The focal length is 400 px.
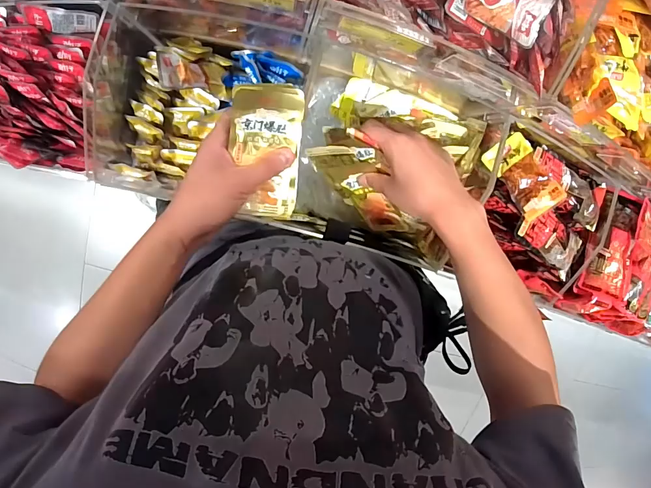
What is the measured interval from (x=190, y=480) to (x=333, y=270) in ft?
0.856

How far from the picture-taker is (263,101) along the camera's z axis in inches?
13.53

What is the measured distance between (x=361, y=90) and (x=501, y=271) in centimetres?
30.3

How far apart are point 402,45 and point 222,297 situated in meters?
0.287

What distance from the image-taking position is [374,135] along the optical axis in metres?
0.434

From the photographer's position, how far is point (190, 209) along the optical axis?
338 mm

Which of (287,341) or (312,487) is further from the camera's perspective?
(287,341)

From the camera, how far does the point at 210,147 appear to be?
0.355 meters

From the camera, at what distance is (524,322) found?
0.353 meters

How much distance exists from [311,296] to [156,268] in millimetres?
142

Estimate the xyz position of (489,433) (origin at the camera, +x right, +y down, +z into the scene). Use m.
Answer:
(0.154, 0.165, 0.310)

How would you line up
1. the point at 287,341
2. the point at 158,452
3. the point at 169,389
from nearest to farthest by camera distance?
the point at 158,452
the point at 169,389
the point at 287,341

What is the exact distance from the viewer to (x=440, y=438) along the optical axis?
22.2 centimetres

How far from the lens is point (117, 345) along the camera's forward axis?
0.311 meters

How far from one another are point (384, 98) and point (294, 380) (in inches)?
15.92

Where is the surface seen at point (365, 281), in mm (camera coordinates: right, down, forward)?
(43, 40, 428)

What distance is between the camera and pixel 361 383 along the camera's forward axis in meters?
0.272

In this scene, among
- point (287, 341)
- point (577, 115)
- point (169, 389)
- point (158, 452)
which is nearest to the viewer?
point (158, 452)

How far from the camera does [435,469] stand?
19.9cm

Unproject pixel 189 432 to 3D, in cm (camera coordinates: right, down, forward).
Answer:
(-7.1, 10.1, 18.7)

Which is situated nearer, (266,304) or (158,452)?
(158,452)

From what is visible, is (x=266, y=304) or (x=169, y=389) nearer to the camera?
(x=169, y=389)

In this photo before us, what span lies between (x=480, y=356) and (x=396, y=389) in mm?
163
